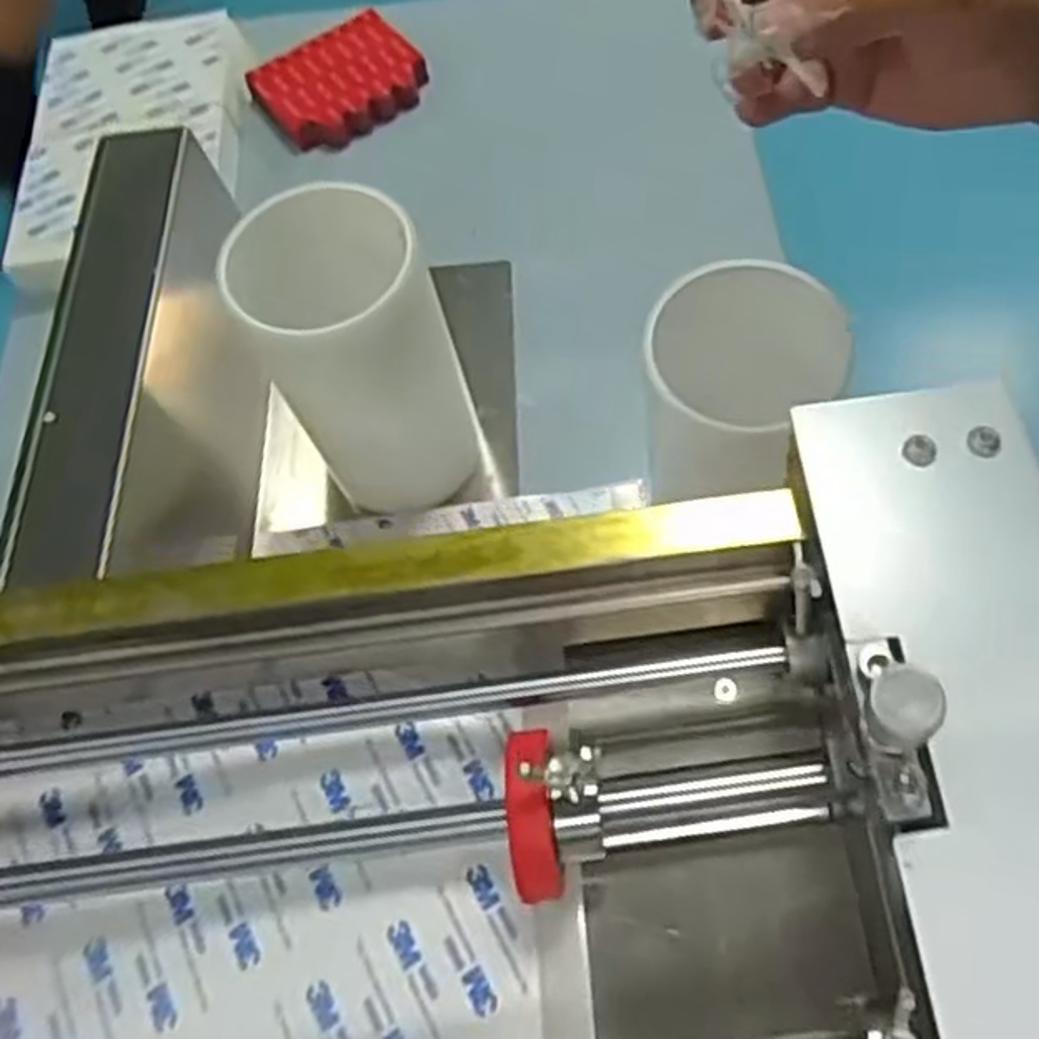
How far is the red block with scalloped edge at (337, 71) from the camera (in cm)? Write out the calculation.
Opposite edges: (272, 123), (416, 47)
True size ≈ 11.8 cm
Apparent size = √((416 − 272)² + (123 − 47)²) = 163 px
Focal length ≈ 1030 px
Depth = focal length × true size / apparent size = 1030 × 11.8 / 163 = 74.6 cm
